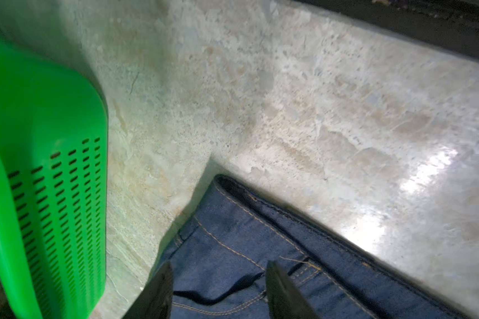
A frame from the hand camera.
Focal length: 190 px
For the TCP to aim directly at the green basket located at (x=26, y=117), the required in-plane correction is 101 millimetres left and 64 millimetres up.
Along where the gripper points, the separation between its tips and the green basket located at (x=26, y=117) is 39 millimetres.
The left/right displacement of the denim relative to the tool tip is 17 millimetres right.
The approach depth from the fingertips to the denim is about 48 millimetres.
